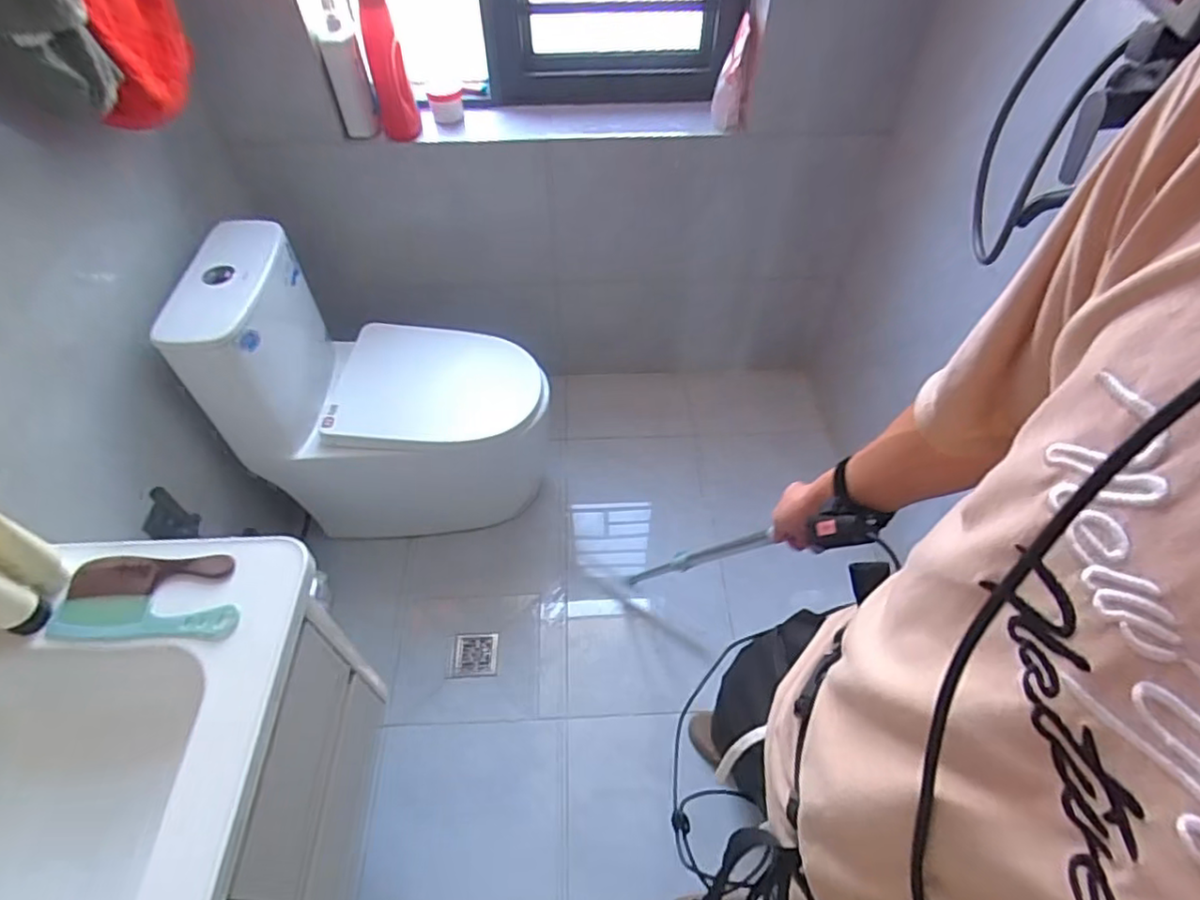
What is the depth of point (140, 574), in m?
0.740
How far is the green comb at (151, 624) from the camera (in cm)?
72.0
